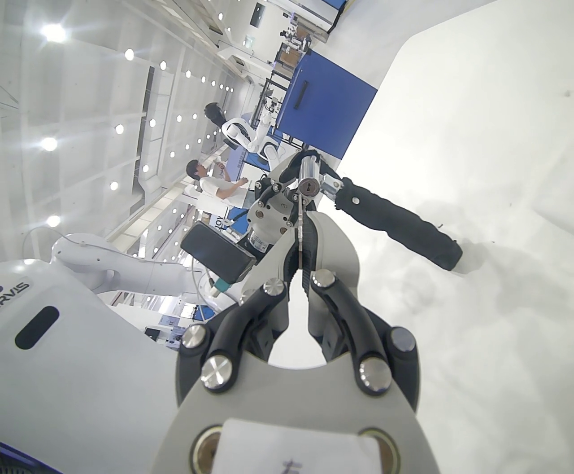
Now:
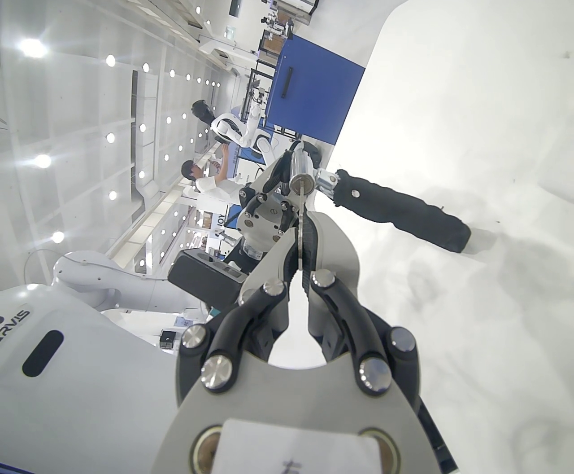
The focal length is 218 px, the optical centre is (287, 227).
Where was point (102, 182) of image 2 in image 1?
[105, 171]
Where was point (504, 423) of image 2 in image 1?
[486, 434]
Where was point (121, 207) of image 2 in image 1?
[120, 198]
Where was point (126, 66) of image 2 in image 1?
[143, 61]
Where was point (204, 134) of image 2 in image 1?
[212, 136]
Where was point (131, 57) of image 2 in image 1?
[149, 53]
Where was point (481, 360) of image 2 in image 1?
[468, 372]
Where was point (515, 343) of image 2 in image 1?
[500, 356]
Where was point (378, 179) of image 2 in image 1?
[379, 192]
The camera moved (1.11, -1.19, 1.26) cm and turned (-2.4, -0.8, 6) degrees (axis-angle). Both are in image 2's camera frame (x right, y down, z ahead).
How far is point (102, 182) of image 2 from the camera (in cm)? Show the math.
In image 1: (105, 171)
Lens distortion: too large to triangulate
Depth ~ 411.9 cm
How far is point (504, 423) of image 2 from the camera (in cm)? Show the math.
In image 1: (486, 434)
Lens distortion: too large to triangulate
Depth ~ 17.3 cm
